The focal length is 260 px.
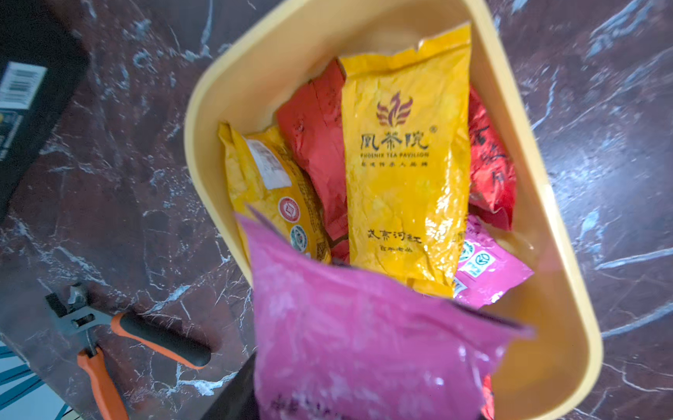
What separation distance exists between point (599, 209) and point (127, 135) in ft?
1.210

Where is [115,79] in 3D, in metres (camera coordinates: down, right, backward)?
(-0.102, -0.184, -0.222)

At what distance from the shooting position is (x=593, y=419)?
20.7 centimetres

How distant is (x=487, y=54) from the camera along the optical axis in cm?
10.8

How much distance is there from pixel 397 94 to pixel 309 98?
82 millimetres

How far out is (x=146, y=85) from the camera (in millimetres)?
217

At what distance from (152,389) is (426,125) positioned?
0.410 m

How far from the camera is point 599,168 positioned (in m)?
0.164

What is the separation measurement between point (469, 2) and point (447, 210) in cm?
7.9

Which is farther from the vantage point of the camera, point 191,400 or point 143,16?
point 191,400

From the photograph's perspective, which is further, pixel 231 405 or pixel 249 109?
pixel 249 109

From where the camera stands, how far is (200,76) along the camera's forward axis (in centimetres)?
20.6

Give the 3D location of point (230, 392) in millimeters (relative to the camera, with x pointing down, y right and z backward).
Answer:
(46, -29, -71)

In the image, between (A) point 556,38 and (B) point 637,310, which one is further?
(B) point 637,310

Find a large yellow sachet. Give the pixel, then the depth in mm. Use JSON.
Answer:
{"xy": [404, 175], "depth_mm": 113}

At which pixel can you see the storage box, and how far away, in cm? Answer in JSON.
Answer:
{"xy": [561, 336], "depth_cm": 14.8}

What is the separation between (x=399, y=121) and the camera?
10.9 centimetres

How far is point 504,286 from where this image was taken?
0.162 metres

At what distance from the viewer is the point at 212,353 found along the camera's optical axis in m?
0.281
